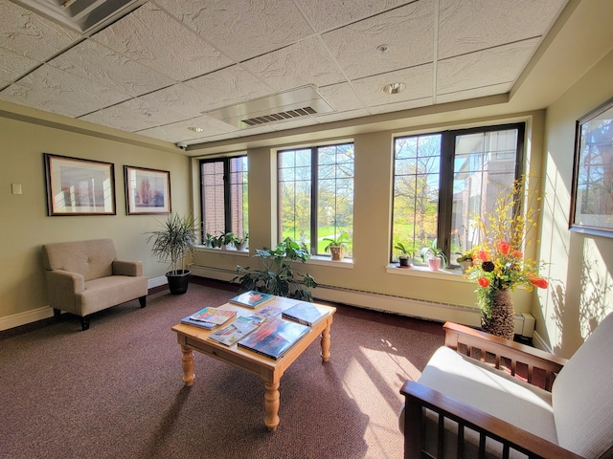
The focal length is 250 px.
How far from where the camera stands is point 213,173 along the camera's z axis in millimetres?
4578

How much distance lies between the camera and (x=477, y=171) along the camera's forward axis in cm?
273

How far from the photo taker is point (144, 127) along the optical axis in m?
3.22

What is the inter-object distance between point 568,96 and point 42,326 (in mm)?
5426

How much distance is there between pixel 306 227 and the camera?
12.3 feet

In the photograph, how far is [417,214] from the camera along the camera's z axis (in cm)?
304

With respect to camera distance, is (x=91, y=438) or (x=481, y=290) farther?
(x=481, y=290)

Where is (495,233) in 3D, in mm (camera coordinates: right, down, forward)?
(1765, 40, 2318)

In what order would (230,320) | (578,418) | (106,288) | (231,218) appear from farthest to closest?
(231,218), (106,288), (230,320), (578,418)

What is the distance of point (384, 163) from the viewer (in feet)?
9.91

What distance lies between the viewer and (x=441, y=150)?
2.89 m

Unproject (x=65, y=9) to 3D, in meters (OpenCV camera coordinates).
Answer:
(-1.32, -1.21, 1.36)

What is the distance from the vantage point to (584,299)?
168cm

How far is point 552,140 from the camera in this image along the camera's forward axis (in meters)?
2.16

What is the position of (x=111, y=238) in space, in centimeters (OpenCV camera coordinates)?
(-279, 13, 356)

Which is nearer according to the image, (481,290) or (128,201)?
(481,290)

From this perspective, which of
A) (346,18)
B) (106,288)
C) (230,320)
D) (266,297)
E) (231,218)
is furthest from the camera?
(231,218)

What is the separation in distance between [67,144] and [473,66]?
4.35m

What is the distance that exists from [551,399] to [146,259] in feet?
15.5

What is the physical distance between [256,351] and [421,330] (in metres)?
1.96

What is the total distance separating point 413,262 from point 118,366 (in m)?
3.15

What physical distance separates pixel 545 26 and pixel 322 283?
3.04 metres
